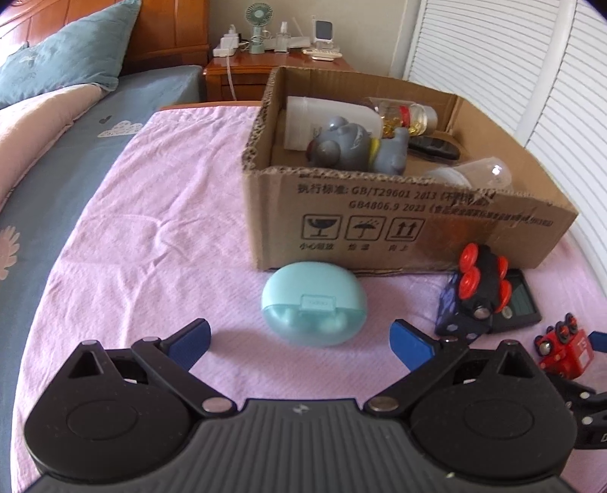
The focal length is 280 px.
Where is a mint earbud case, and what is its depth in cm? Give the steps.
Pixel: (314, 305)
Endpoints: (261, 304), (366, 304)
Size in the image = 366 - 261 = 105 px
Physical size: about 5.7 cm
Depth = focal length * physical size / size in the image = 280 * 5.7 / 105 = 15.2 cm
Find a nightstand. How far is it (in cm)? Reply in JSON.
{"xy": [273, 61], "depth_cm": 74.1}
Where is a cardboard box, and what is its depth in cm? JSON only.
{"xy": [379, 224], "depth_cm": 14.7}
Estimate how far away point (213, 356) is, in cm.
14.4
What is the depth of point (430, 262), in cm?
17.5
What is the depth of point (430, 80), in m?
0.86
